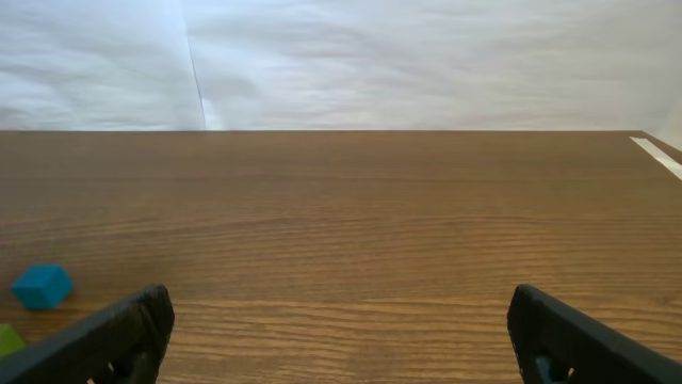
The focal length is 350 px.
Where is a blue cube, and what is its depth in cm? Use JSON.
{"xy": [41, 288], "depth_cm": 29.3}
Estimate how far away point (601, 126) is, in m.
0.64
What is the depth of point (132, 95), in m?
0.60
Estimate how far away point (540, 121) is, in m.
0.63
